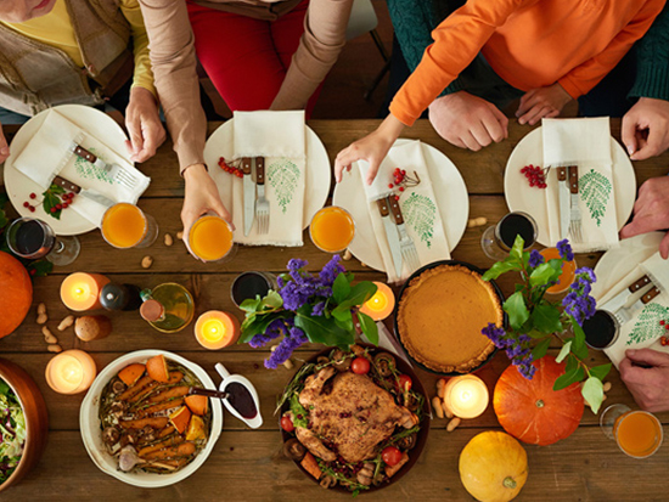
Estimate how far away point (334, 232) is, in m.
1.13
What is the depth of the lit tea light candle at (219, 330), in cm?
113.1
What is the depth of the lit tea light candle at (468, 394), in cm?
109.6
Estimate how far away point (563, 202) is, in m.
1.20
